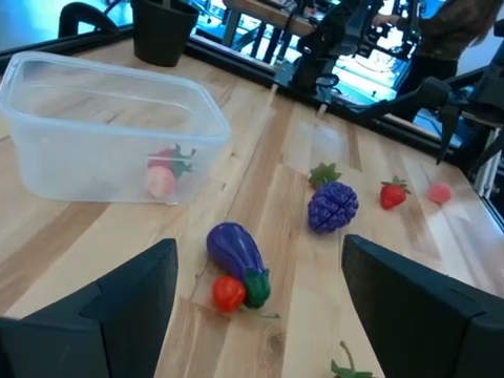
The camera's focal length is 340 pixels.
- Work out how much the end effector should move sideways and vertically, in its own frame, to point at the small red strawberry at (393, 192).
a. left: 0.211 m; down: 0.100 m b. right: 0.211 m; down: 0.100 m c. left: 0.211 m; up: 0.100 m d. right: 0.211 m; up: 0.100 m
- b. right: 0.211 m; down: 0.100 m
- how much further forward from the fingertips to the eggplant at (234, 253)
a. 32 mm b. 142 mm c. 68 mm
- b. 142 mm
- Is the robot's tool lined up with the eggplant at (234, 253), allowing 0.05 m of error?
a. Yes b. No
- b. No
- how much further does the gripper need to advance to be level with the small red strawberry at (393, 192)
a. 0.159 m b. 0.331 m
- b. 0.331 m
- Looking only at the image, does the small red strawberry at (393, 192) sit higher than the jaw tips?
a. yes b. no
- a. yes
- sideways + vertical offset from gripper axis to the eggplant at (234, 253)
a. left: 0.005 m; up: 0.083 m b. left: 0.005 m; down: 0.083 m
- b. left: 0.005 m; down: 0.083 m
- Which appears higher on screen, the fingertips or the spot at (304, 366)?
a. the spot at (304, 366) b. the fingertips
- b. the fingertips
